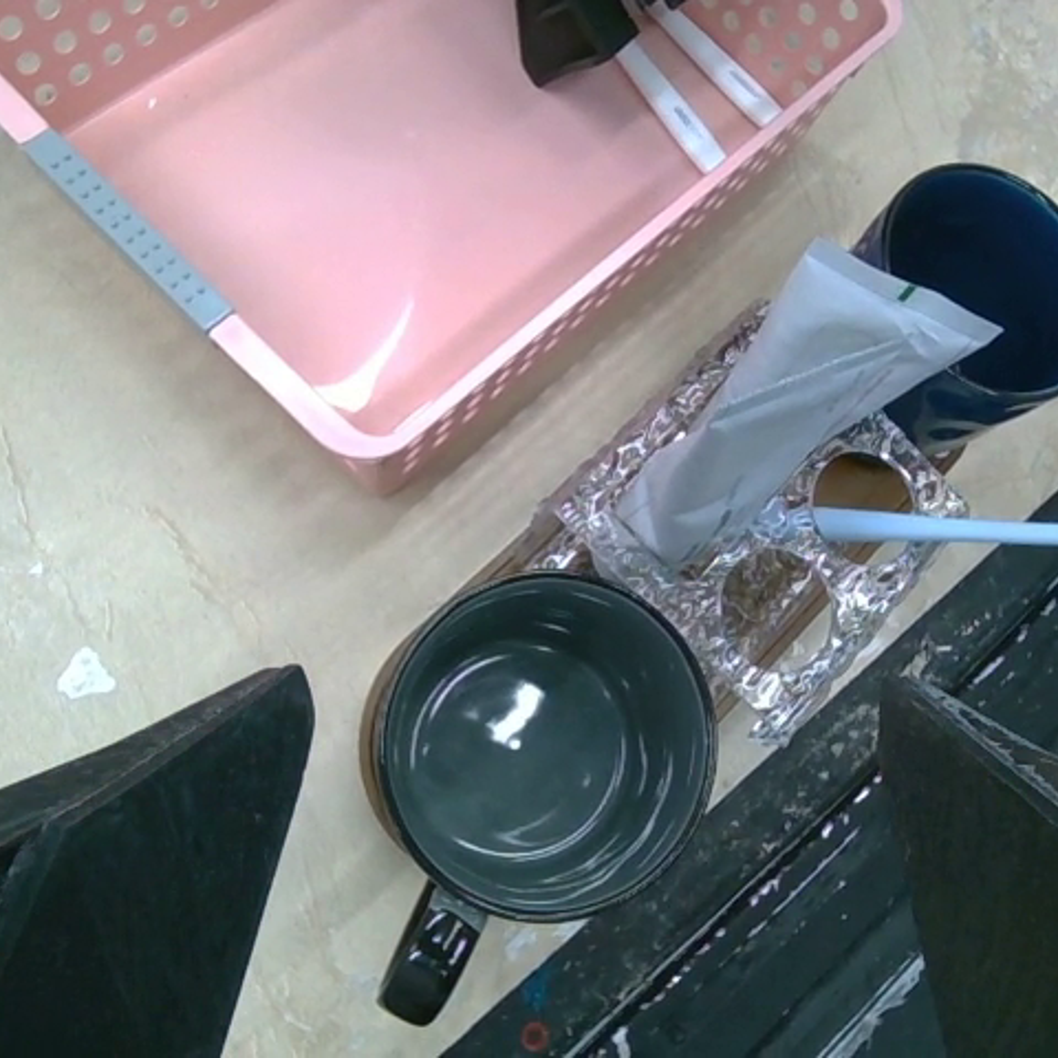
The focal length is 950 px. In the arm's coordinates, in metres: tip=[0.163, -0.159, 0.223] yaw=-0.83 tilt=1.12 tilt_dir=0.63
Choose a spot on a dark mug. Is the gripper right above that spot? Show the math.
Dark mug: pixel (541, 750)
Spot straight below the gripper: (492, 746)
Offset right in the picture ≈ 0.016 m
Offset up in the picture ≈ -0.001 m
Picture right, in the arm's axes = (cos(yaw), sin(yaw)) = (cos(-0.83), sin(-0.83)) = (0.675, -0.738)
Picture up, in the arm's axes = (-sin(yaw), cos(yaw)) = (0.738, 0.675)
Move = offset right × picture right + offset up × picture up = 0.016 × (0.675, -0.738) + (-0.001) × (0.738, 0.675) = (0.010, -0.012) m
New position = tip + move = (0.163, -0.159) + (0.010, -0.012) = (0.173, -0.171) m
Distance to move = √(0.010² + (-0.012)²) = 0.016 m
Lined up (within 0.02 m)? 0.016 < 0.02, so yes
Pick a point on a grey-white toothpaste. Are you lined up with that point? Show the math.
Grey-white toothpaste: pixel (794, 397)
Spot straight below the gripper: (492, 746)
Offset right in the picture ≈ 0.050 m
Offset up in the picture ≈ 0.068 m
Picture right, in the arm's axes = (cos(yaw), sin(yaw)) = (cos(-0.83), sin(-0.83)) = (0.675, -0.738)
Picture up, in the arm's axes = (-sin(yaw), cos(yaw)) = (0.738, 0.675)
Move = offset right × picture right + offset up × picture up = 0.050 × (0.675, -0.738) + 0.068 × (0.738, 0.675) = (0.084, 0.009) m
New position = tip + move = (0.163, -0.159) + (0.084, 0.009) = (0.247, -0.150) m
Distance to move = √(0.084² + 0.009²) = 0.084 m
Lined up (within 0.02 m)? 0.084 ≥ 0.02, so no
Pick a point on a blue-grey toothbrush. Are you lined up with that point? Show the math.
Blue-grey toothbrush: pixel (992, 530)
Spot straight below the gripper: (492, 746)
Offset right in the picture ≈ 0.135 m
Offset up in the picture ≈ 0.058 m
Picture right, in the arm's axes = (cos(yaw), sin(yaw)) = (cos(-0.83), sin(-0.83)) = (0.675, -0.738)
Picture up, in the arm's axes = (-sin(yaw), cos(yaw)) = (0.738, 0.675)
Move = offset right × picture right + offset up × picture up = 0.135 × (0.675, -0.738) + 0.058 × (0.738, 0.675) = (0.134, -0.060) m
New position = tip + move = (0.163, -0.159) + (0.134, -0.060) = (0.297, -0.219) m
Distance to move = √(0.134² + (-0.060)²) = 0.147 m
Lined up (within 0.02 m)? 0.147 ≥ 0.02, so no
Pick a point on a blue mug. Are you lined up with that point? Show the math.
Blue mug: pixel (992, 276)
Spot straight below the gripper: (492, 746)
Offset right in the picture ≈ 0.179 m
Offset up in the picture ≈ 0.176 m
Picture right, in the arm's axes = (cos(yaw), sin(yaw)) = (cos(-0.83), sin(-0.83)) = (0.675, -0.738)
Picture up, in the arm's axes = (-sin(yaw), cos(yaw)) = (0.738, 0.675)
Move = offset right × picture right + offset up × picture up = 0.179 × (0.675, -0.738) + 0.176 × (0.738, 0.675) = (0.251, -0.013) m
New position = tip + move = (0.163, -0.159) + (0.251, -0.013) = (0.414, -0.172) m
Distance to move = √(0.251² + (-0.013)²) = 0.251 m
Lined up (within 0.02 m)? 0.251 ≥ 0.02, so no
